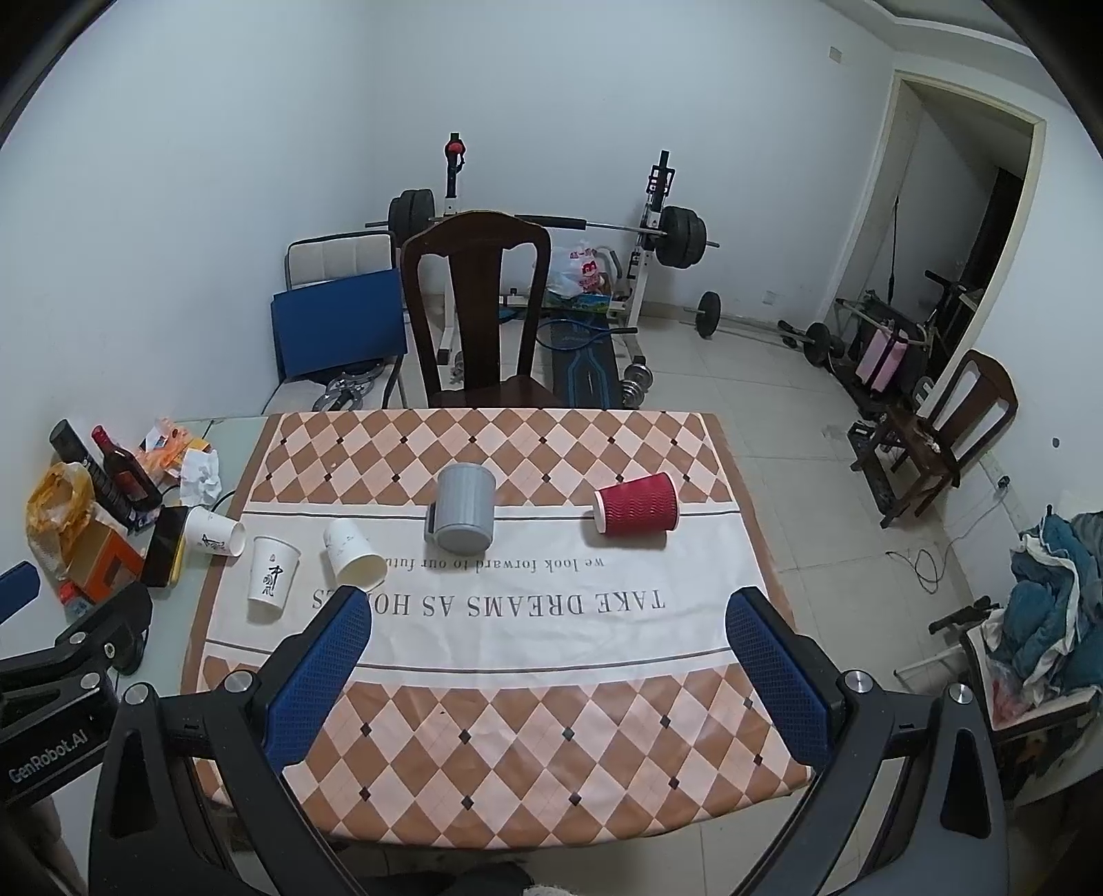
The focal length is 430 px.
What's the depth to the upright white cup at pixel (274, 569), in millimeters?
476mm
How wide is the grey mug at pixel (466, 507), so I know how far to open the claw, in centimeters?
8.5cm
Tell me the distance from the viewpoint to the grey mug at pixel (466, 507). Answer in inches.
21.6in
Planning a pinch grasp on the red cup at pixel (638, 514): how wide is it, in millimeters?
79mm
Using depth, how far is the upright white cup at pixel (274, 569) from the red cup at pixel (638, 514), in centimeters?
51.4cm
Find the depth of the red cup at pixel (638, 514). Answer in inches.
23.2in
